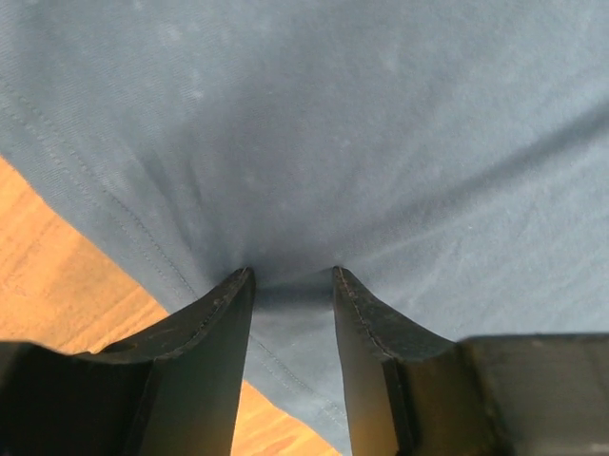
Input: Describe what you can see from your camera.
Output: A large piece of grey-blue fabric with some soft folds fills most of the view, with a line of stitching running along its edge. It lies on an orange-brown wooden surface that shows at the lower left. My two dark gripper fingers reach in from the bottom of the view.
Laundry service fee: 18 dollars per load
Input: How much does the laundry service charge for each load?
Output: The laundry service charges 18 dollars per load.
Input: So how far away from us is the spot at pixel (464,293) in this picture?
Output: 6.3 inches
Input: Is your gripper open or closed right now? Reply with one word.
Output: Open
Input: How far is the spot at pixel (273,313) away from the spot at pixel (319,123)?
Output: 3.3 inches
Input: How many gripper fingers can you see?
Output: Two fingers
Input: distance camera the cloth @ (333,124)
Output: 4.8 inches
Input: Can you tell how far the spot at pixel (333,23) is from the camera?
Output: 4.2 inches
